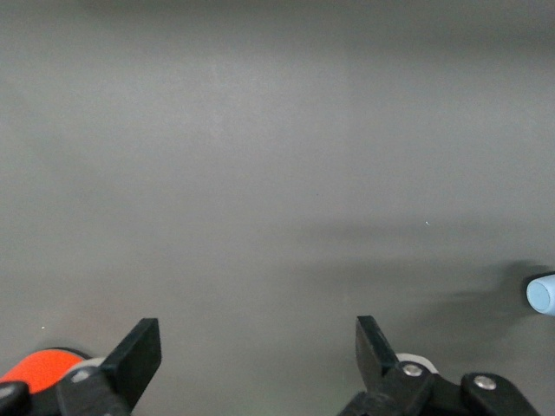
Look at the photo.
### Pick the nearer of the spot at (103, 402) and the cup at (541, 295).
the spot at (103, 402)

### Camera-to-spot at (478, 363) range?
61.1 centimeters

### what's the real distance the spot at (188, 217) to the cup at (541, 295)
59.1 centimeters

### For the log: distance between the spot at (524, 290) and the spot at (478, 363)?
15.7 centimeters

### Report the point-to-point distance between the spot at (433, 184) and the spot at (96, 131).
56.6 centimeters

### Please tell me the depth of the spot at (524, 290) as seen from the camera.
58.3 centimeters

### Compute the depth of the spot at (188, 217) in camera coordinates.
57.9 centimeters

